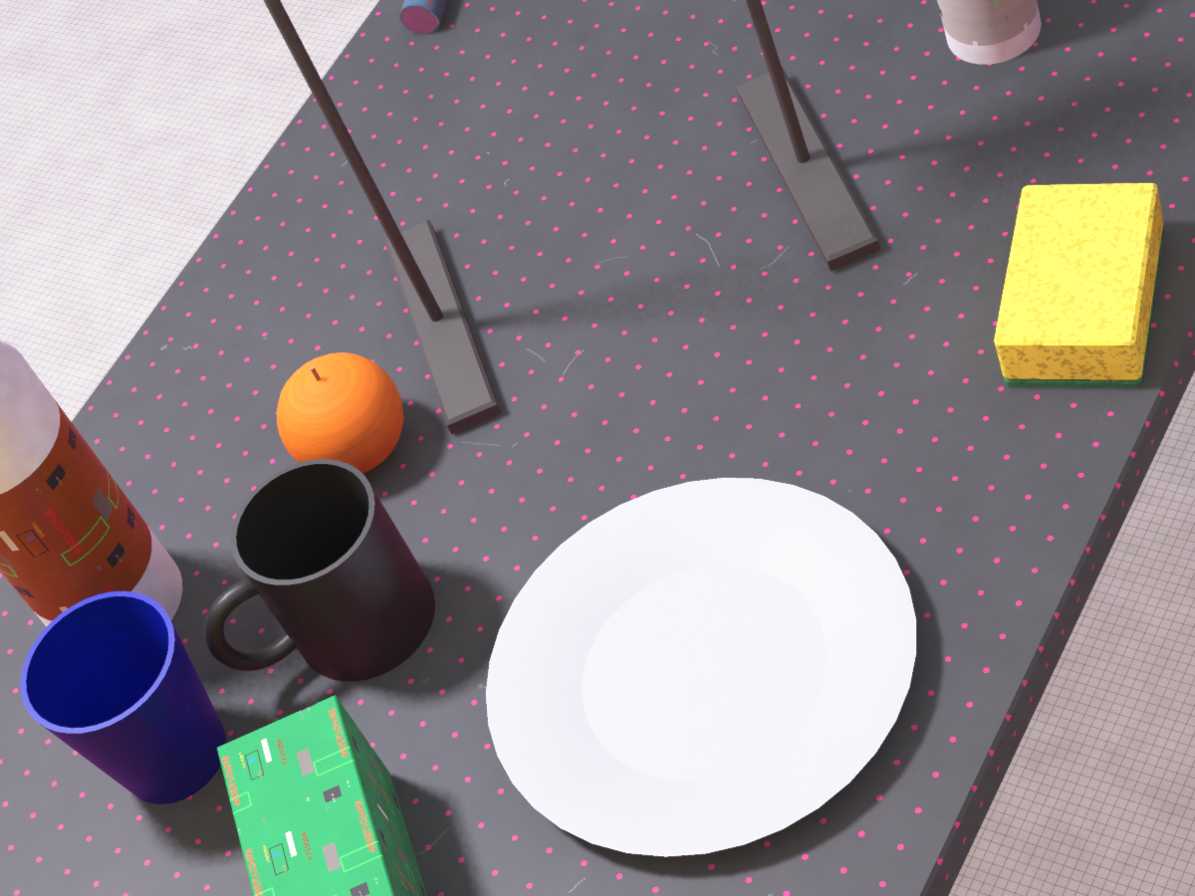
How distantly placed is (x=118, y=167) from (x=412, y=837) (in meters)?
1.97

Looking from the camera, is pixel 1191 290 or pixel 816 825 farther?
pixel 1191 290

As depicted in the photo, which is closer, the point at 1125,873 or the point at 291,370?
the point at 291,370

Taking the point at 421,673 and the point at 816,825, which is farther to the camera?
the point at 421,673

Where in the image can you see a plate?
(701,666)

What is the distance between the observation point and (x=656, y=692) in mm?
1190

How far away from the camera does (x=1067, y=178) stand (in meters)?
1.32

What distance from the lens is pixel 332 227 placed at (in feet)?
4.83

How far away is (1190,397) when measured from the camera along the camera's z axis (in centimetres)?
232.7

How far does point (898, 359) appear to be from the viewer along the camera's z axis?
1280 millimetres

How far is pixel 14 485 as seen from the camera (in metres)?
1.20

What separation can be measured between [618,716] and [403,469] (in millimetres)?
223

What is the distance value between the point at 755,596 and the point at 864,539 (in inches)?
2.45

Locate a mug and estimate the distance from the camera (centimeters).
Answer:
(338, 602), 120.1 centimeters

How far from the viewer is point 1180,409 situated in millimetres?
2322

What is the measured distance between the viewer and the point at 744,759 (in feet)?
3.78

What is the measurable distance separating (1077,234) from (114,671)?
54.7 cm

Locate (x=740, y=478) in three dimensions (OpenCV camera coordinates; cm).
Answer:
(7.4, 1.6, 124.2)

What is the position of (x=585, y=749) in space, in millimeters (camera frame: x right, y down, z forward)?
(-6, 147, 1179)
